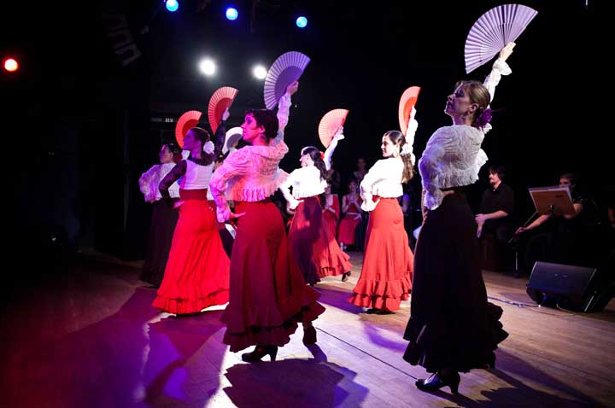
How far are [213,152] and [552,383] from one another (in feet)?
10.8

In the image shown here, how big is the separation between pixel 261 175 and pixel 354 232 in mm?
6990

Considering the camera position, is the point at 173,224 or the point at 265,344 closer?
the point at 265,344

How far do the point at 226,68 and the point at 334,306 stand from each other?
6025 mm

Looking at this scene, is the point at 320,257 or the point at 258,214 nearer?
the point at 258,214

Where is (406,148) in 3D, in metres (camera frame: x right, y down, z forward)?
(0.92, -0.51, 4.11)

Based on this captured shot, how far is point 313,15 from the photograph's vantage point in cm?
835

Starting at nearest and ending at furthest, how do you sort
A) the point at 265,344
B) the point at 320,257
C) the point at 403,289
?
1. the point at 265,344
2. the point at 403,289
3. the point at 320,257

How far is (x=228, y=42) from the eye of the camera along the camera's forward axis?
28.7 ft

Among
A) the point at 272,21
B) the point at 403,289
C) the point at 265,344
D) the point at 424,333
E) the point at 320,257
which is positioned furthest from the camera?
the point at 272,21

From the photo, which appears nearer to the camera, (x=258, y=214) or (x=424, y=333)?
(x=424, y=333)

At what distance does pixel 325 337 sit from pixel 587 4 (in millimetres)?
5064

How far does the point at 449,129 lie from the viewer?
2.33 metres

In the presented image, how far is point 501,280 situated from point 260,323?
465 centimetres

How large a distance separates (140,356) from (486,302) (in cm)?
237

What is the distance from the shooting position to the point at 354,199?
9.38m

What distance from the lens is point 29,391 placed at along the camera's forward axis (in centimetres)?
256

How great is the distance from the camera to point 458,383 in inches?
93.9

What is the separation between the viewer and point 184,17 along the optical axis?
8305mm

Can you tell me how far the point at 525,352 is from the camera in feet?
10.5

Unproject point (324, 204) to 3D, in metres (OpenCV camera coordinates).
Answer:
(0.29, 0.01, 7.68)

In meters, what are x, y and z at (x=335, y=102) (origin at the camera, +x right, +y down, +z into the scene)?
(0.59, -2.18, 9.40)

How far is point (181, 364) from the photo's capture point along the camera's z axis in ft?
9.71
